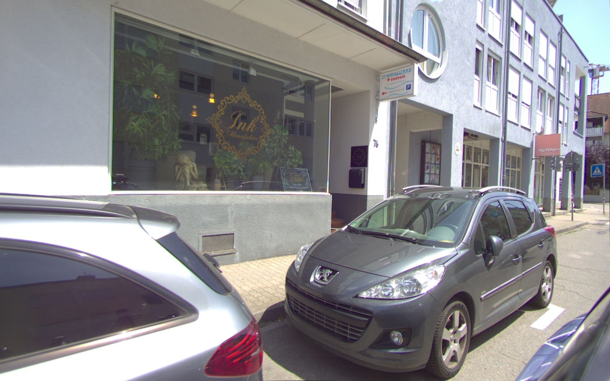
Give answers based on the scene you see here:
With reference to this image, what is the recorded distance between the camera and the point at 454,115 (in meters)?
10.2

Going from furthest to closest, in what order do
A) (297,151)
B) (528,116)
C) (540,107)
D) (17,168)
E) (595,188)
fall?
(595,188), (540,107), (528,116), (297,151), (17,168)

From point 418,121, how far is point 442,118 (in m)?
0.86

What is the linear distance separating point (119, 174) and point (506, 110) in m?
14.1

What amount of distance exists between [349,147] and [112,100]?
518cm

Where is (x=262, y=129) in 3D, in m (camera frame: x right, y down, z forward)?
(-0.67, -0.97, 5.55)

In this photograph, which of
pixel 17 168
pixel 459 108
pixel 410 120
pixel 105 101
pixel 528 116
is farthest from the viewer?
pixel 528 116

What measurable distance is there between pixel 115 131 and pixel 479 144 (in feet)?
50.5

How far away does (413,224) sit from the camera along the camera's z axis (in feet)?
15.0

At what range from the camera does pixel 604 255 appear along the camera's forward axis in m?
7.39

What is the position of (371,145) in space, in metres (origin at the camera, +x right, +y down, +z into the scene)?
(1.66, -0.94, 7.42)

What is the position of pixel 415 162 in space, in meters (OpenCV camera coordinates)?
(4.29, -0.88, 11.86)

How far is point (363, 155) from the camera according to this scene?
748 centimetres

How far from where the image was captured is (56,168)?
12.3 feet

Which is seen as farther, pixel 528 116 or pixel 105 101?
pixel 528 116

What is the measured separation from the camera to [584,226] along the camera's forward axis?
1376 cm

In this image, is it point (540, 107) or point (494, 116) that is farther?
point (540, 107)

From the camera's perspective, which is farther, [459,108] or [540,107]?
[540,107]

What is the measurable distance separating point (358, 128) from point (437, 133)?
6.69 meters

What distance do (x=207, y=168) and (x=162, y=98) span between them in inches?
70.2

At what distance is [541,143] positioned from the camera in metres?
15.2

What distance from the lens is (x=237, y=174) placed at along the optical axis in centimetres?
573

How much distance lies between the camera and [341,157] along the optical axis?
801 centimetres
